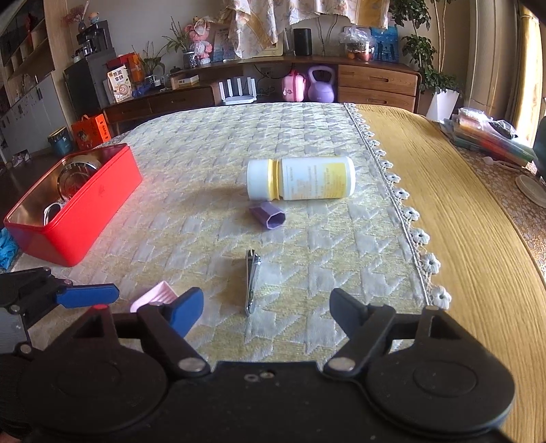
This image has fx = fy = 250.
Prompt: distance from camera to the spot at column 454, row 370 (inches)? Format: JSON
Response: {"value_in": 1.7}

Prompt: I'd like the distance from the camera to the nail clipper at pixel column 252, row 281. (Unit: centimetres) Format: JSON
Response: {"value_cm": 19.5}

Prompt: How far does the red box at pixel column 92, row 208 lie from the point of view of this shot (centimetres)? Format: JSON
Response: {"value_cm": 25.2}

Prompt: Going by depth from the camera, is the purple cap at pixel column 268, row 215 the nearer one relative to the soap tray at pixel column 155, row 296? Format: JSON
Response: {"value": false}

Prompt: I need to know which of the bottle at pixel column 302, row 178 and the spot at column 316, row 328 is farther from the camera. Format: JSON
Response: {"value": "bottle at pixel column 302, row 178"}

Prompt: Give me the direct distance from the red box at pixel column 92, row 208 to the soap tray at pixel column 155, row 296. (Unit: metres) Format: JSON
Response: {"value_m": 0.155}

